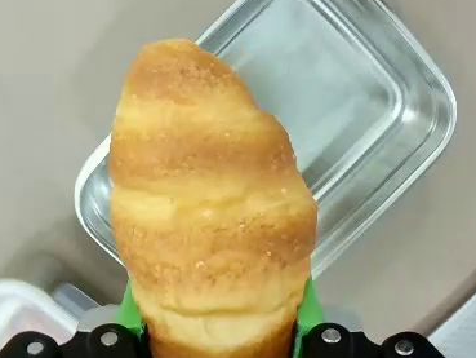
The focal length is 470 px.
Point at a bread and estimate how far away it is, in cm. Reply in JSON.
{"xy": [214, 207], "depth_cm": 10.3}
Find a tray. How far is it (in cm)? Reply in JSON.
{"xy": [327, 58], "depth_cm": 26.3}
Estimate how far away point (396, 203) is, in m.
0.290
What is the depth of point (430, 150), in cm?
22.4
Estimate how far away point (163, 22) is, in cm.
26.2
